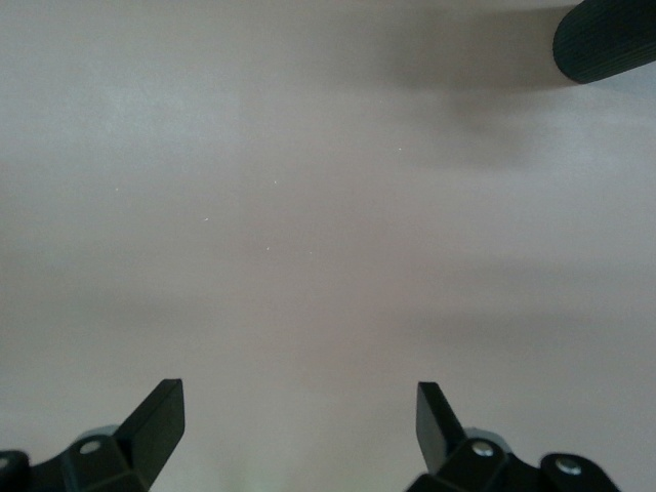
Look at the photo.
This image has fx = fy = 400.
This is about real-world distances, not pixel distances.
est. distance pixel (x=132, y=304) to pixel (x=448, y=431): 57 centimetres
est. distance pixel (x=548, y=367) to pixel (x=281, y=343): 40 centimetres
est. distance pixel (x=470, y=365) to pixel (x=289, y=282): 30 centimetres
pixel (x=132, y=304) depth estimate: 59 centimetres
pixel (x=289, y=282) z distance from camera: 57 centimetres
